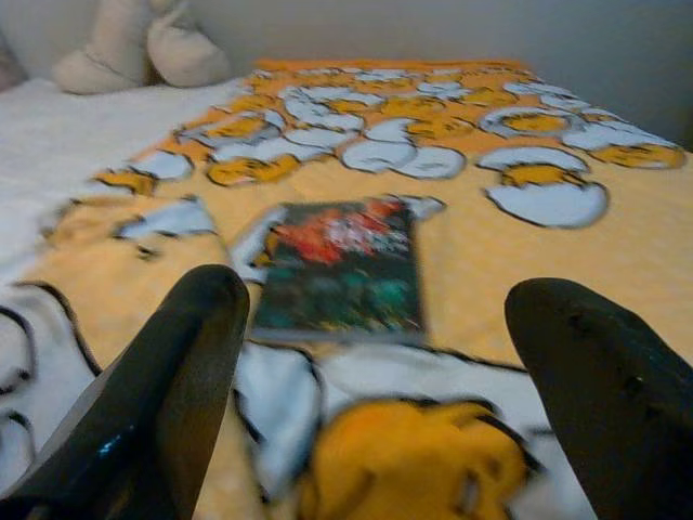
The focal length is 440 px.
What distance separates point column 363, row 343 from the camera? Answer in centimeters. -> Looks like 32.9 centimeters.
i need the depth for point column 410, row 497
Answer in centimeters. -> Somewhere near 27.4 centimeters.
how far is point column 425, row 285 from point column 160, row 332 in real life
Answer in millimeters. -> I get 323 millimeters.
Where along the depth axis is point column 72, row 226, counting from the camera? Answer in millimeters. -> Close to 402 millimeters.
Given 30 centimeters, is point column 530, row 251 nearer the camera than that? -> No.
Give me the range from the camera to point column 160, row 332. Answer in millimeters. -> Point column 160, row 332 sits about 70 millimeters away.
